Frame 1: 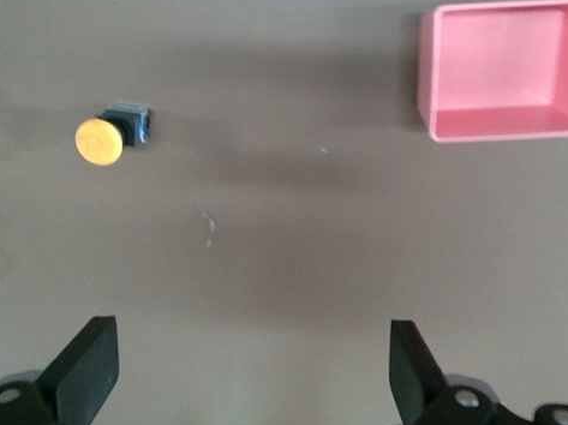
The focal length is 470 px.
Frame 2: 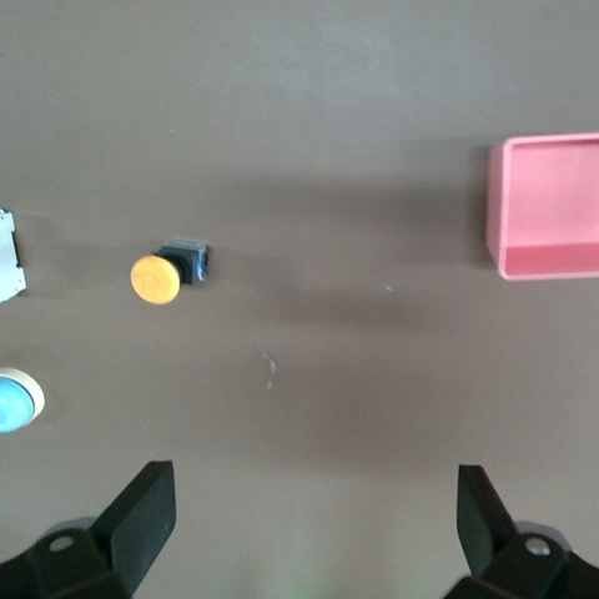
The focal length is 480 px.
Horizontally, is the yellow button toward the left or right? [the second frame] left
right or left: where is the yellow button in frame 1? left
